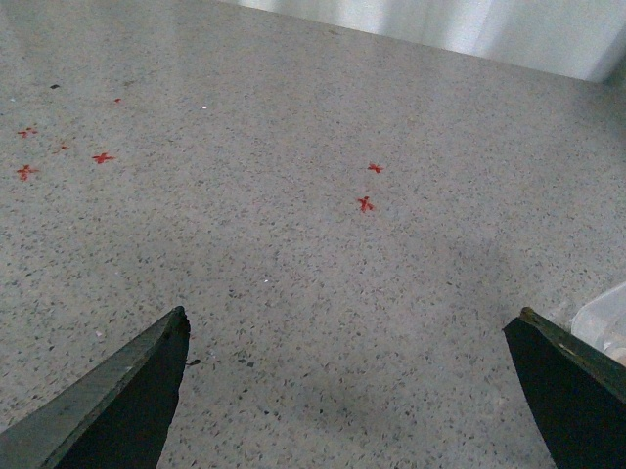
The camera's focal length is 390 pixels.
Input: Tell me how far it is between the surface at (x=533, y=70) and the surface at (x=522, y=359).
Output: 56 centimeters.
Input: Tell me how far it is between the surface at (x=202, y=190) and the surface at (x=448, y=182).
Output: 20 centimeters.
Input: Tell me how far it is between the surface at (x=73, y=232) and the surface at (x=210, y=111).
Output: 17 centimeters.
